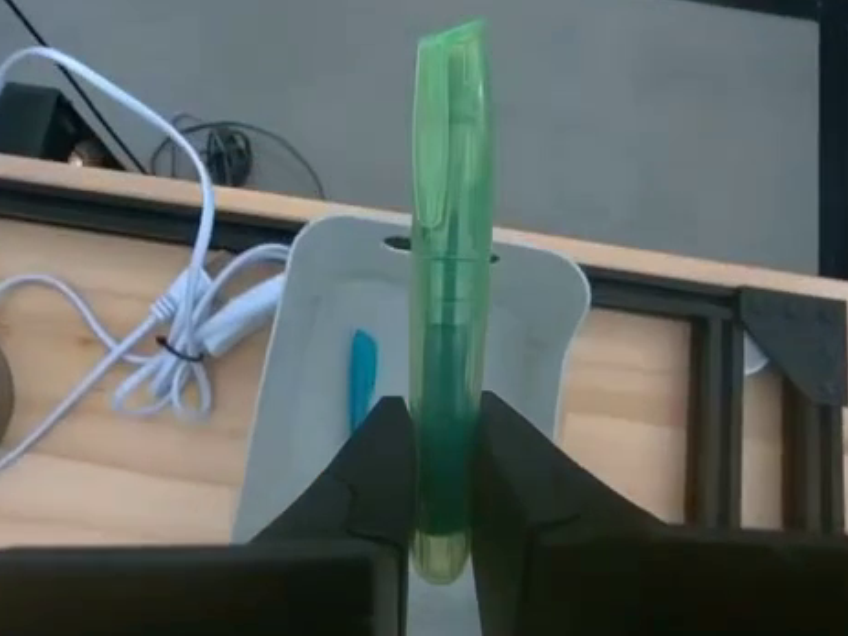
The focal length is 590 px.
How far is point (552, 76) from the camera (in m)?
1.226
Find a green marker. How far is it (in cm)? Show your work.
Pixel: (451, 116)
Edge pixels: (411, 300), (488, 301)
Span in pixels = √((488 − 411)² + (301 − 300)²) = 77 px
True span ≈ 1.2 cm
Depth = focal length × true span ÷ span in pixels = 590 × 1.2 ÷ 77 = 9.2 cm
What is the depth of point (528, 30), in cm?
124.8
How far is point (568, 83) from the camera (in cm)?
122.4
